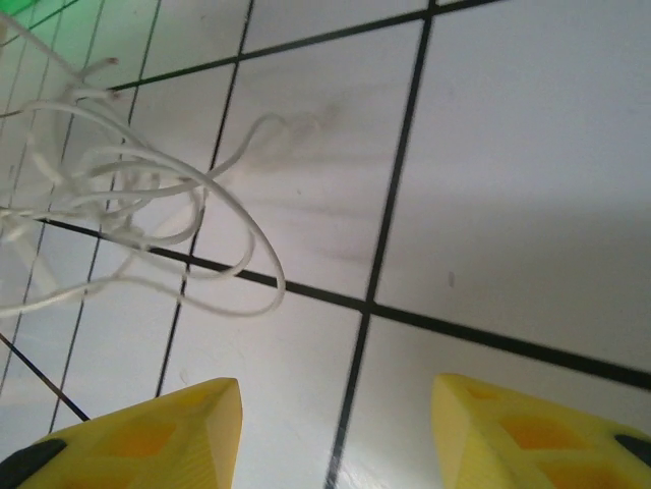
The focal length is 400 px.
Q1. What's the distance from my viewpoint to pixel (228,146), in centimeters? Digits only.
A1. 18.7

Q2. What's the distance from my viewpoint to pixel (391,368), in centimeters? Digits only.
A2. 11.9

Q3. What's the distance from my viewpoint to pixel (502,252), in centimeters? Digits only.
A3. 10.7

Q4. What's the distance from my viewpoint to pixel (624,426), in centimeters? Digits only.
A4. 6.5

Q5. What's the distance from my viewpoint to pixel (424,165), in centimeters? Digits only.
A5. 12.5

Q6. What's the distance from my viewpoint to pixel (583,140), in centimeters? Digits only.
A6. 10.0

